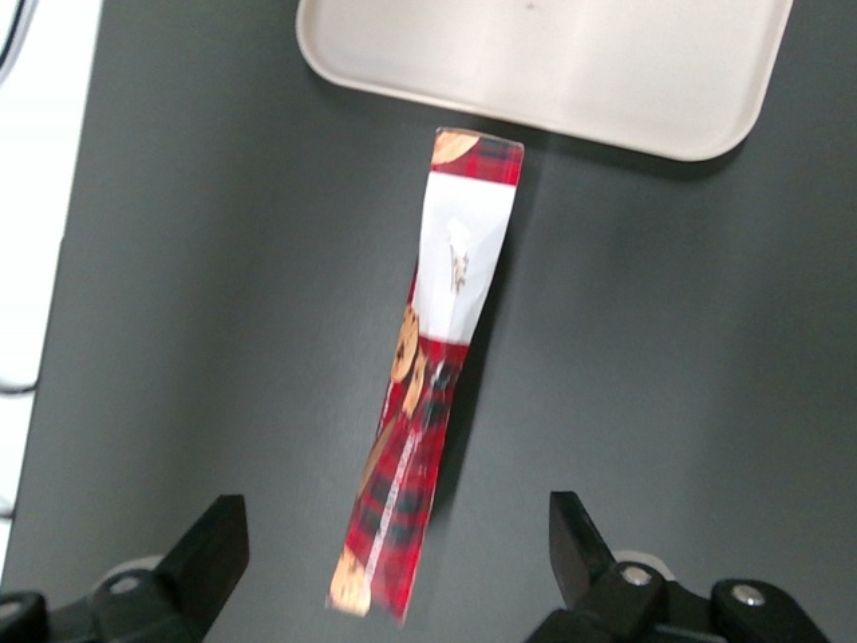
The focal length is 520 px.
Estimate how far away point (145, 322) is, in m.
0.333
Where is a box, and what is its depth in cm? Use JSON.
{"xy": [435, 362], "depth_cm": 22.5}
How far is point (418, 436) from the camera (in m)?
0.227
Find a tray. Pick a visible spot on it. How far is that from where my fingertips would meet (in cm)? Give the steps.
Where the fingertips would meet: at (393, 495), depth ~ 16.3 cm
Tray: at (563, 67), depth ~ 29.4 cm
Ahead = object depth - fingertip depth = 29.4 - 16.3 = 13.1 cm
Right of the fingertips ~ 8.7 cm
Down from the fingertips ~ -20.1 cm
Straight-line distance = sqrt(ahead**2 + right**2 + down**2) = sqrt(13.1**2 + 8.7**2 + (-20.1)**2) = 25.5 cm
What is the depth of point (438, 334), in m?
0.224
